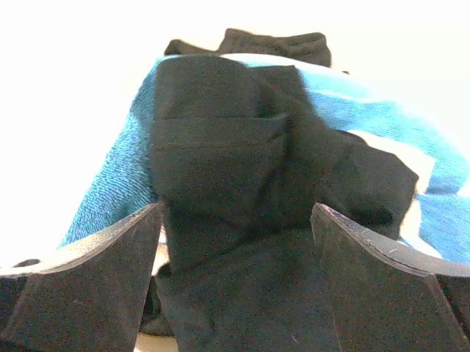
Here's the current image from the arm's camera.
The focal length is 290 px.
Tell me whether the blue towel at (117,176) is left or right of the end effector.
left
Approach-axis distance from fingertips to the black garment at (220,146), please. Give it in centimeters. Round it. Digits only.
3
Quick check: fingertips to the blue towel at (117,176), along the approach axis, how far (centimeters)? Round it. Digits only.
2
